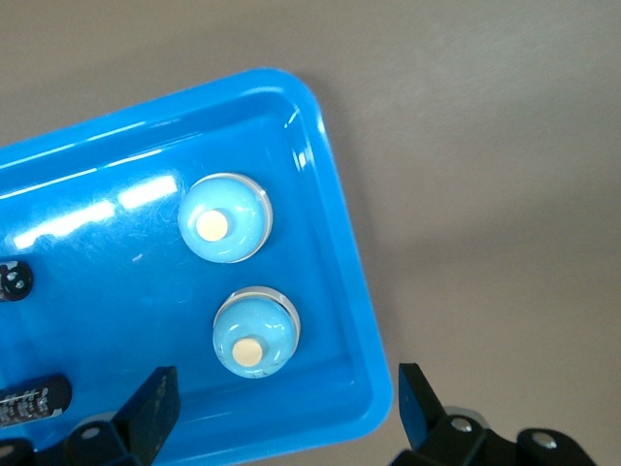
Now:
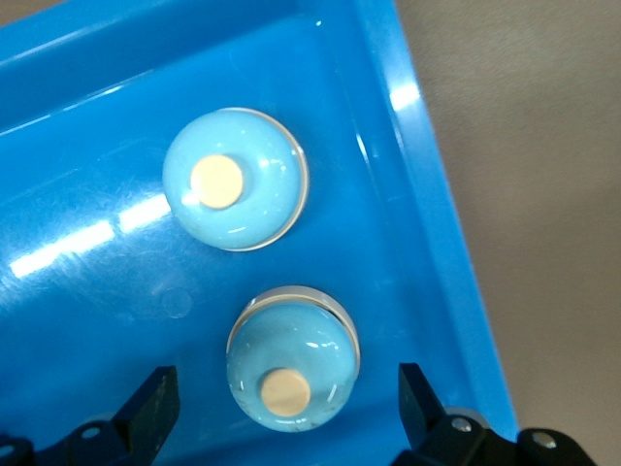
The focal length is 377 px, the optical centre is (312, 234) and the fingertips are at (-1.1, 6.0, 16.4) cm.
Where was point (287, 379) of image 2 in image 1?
[249, 344]
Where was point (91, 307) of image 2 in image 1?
[123, 292]
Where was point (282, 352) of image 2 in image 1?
[248, 329]
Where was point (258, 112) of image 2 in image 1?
[240, 176]
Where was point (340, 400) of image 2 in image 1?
[282, 359]
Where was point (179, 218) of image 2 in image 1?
[186, 243]
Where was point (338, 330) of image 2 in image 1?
[284, 317]
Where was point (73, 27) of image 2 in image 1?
[137, 121]
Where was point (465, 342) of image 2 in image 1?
[358, 330]
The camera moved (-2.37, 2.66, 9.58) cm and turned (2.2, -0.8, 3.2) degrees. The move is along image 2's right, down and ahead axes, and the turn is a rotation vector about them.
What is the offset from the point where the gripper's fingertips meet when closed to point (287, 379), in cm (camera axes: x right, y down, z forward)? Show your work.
Same point in image 1: (249, 344)
Lens distortion: small
Without the rotation = (249, 344) rotated by (-2.2, 0.8, -3.2) degrees = (260, 363)
Disparity in x = 260 − 287 = -27 px
Pixels from centre = 260 − 312 = -52 px
Depth = (focal length × move right − pixels from centre × move ahead) ÷ disparity = (377 × (-2.37) − (-52) × 9.58) ÷ (-27) = (-893.49 − (-498.16)) ÷ (-27) = -395.33 ÷ (-27) = 14.6 cm
Right of the camera = (x − centre x) × depth ÷ focal length = (287 − 312) × 14.6 ÷ 377 = -1.0 cm
Down from the camera = (y − centre y) × depth ÷ focal length = (379 − 234) × 14.6 ÷ 377 = 5.6 cm
Offset = (right, down, depth) − fingertips = (-1.0, 5.6, 14.6) − (-1.1, 6.0, 16.4) = (0.1, -0.4, -1.8) cm
Would the fingertips close on that exact spot? yes
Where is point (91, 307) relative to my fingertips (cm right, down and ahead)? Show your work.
Same point in image 1: (123, 292)
Lens distortion: small
Without the rotation = (123, 292) rotated by (-2.2, 0.8, -3.2) degrees = (132, 317)
Disparity in x = 132 − 91 = 41 px
Pixels from centre = 132 − 312 = -180 px
Depth = (focal length × move right − pixels from centre × move ahead) ÷ disparity = (377 × (-2.37) − (-180) × 9.58) ÷ 41 = (-893.49 − (-1724.4)) ÷ 41 = 830.91 ÷ 41 = 20.3 cm
Right of the camera ≈ -12.1 cm
Down from the camera ≈ 3.9 cm
Offset = (right, down, depth) − fingertips = (-12.1, 3.9, 20.3) − (-1.1, 6.0, 16.4) = (-11.0, -2.1, 3.9) cm
Would the fingertips close on that exact spot? no
